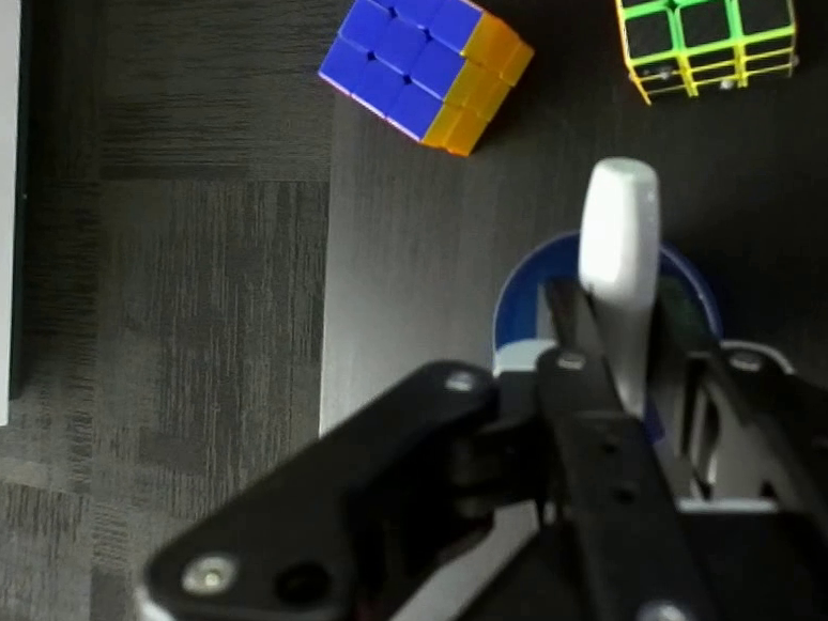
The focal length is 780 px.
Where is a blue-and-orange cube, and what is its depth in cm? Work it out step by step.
Location: (428, 59)
Edge pixels: (348, 14), (500, 105)
Size in the image = √((500 - 348)² + (105 - 14)²) = 177 px
Actual size ≈ 7.9 cm
Distance = focal length × actual size / size in the image = 780 × 7.9 / 177 = 34.8 cm
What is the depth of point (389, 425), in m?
0.109
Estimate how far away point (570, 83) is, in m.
0.359
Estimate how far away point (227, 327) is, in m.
1.534
